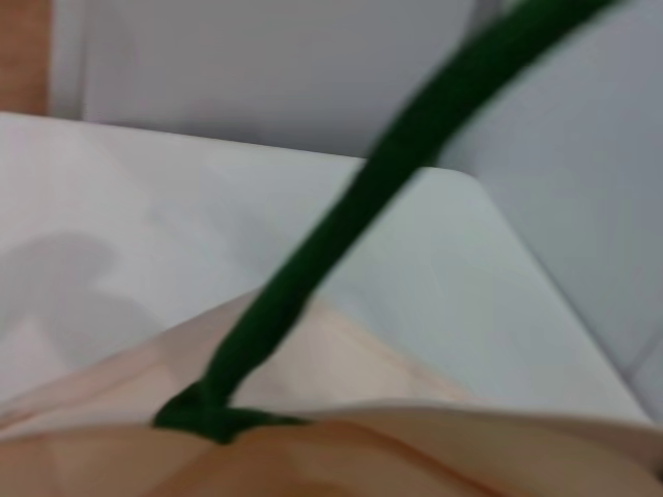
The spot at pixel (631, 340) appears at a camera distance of 46.2 cm.
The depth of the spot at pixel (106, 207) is 47.0 cm.
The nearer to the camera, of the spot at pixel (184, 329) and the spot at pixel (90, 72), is the spot at pixel (184, 329).
